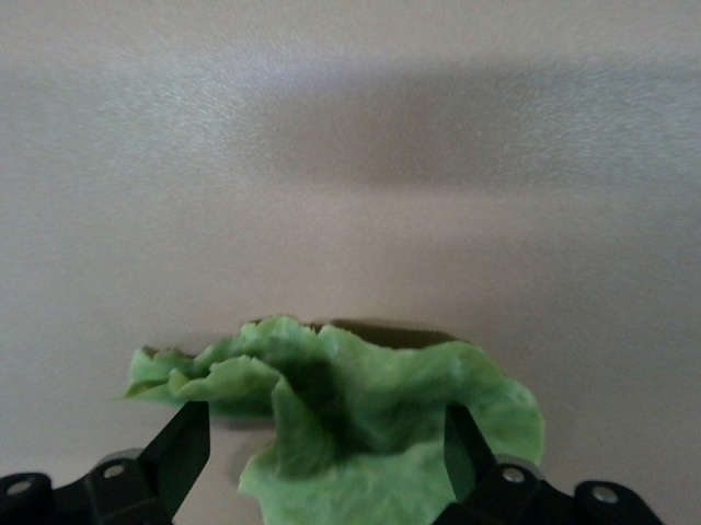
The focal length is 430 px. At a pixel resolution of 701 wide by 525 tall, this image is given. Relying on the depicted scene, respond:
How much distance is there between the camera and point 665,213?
0.128 m

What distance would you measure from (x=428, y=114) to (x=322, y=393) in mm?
96

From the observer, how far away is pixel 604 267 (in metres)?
0.134

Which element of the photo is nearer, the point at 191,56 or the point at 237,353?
the point at 191,56

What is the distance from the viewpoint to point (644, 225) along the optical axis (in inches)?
5.10

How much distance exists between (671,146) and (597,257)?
0.037m

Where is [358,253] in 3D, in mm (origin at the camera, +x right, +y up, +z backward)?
(2, 4, -136)

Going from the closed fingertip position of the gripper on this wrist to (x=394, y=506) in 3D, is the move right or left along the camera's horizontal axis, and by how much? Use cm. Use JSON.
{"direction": "right", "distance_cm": 2.5}

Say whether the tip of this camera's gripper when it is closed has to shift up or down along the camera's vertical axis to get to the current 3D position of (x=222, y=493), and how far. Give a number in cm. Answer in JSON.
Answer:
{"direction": "down", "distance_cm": 2.9}

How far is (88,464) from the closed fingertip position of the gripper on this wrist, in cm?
9.8

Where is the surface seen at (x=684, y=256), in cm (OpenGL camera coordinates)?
(10.4, 0.3, -13.2)

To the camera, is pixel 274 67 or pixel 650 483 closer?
pixel 274 67

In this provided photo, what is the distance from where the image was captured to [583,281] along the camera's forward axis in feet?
0.446

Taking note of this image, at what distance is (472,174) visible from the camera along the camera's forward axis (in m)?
0.127

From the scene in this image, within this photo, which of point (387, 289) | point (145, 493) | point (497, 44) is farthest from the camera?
point (387, 289)

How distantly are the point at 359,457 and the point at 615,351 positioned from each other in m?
0.096

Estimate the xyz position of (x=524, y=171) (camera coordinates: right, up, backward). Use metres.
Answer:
(0.051, 0.029, -0.126)

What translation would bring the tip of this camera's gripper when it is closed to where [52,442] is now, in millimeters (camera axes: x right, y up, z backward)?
(-108, -7, -1)

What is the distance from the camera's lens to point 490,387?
0.136 metres

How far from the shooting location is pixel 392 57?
0.389ft

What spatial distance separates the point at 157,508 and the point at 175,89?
0.109m

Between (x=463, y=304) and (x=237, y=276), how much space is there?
0.248 feet

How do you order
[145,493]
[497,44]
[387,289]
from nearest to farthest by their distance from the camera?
[145,493] < [497,44] < [387,289]

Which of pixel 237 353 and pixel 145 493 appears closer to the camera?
pixel 145 493

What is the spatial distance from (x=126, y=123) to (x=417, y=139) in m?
0.088

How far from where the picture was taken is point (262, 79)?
0.399 ft

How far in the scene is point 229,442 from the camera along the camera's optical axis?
162 mm
